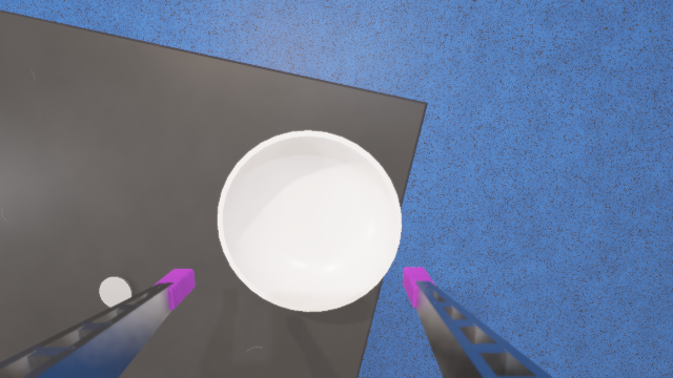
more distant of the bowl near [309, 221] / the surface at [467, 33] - The surface at [467, 33]
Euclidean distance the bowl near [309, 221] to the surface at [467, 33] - 83.6 centimetres
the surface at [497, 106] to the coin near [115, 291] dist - 91.4 centimetres
